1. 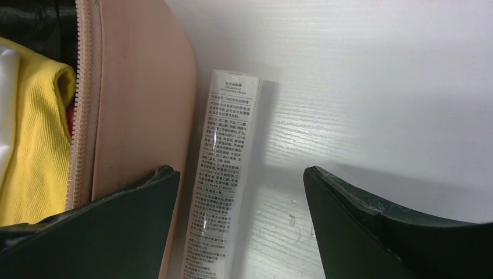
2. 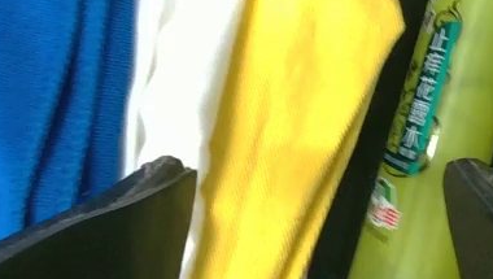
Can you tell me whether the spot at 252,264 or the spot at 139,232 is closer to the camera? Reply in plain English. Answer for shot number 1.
The nearer to the camera, of the spot at 252,264 and the spot at 139,232, is the spot at 139,232.
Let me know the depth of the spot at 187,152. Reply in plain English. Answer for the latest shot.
The spot at 187,152 is at a depth of 19.3 cm.
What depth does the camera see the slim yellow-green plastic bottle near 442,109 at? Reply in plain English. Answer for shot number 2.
The slim yellow-green plastic bottle near 442,109 has a depth from the camera of 19.9 cm.
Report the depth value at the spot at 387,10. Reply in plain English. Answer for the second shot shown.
The spot at 387,10 appears at a camera distance of 19.4 cm.
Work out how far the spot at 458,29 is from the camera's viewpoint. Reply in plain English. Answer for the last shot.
The spot at 458,29 lies at roughly 19.8 cm from the camera.
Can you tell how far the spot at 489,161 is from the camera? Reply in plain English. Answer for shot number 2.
The spot at 489,161 has a depth from the camera of 20.6 cm.
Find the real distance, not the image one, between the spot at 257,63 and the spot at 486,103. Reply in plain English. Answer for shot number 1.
The 3D distance between the spot at 257,63 and the spot at 486,103 comes to 14.0 cm.
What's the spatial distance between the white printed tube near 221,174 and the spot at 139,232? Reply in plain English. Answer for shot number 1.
The distance from the white printed tube near 221,174 to the spot at 139,232 is 7.7 cm.
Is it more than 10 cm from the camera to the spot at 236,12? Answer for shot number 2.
yes
